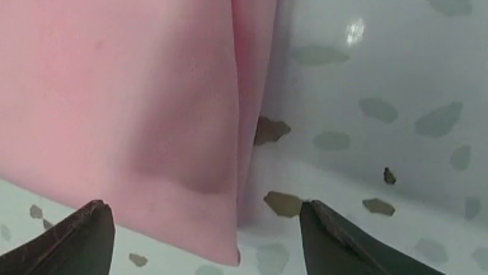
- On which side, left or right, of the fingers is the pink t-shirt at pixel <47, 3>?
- The answer is left.
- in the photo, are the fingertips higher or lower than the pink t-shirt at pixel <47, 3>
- In the photo, the fingertips appear lower than the pink t-shirt at pixel <47, 3>.
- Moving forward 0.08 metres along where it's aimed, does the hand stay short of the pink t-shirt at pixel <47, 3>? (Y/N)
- N
